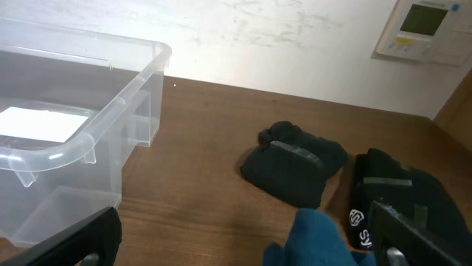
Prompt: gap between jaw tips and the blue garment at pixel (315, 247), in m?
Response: 0.093

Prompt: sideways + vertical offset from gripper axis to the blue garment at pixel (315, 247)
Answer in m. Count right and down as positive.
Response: (0.054, 0.064)

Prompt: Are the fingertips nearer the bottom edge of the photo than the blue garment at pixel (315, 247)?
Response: no

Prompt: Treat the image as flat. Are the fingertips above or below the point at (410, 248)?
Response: above

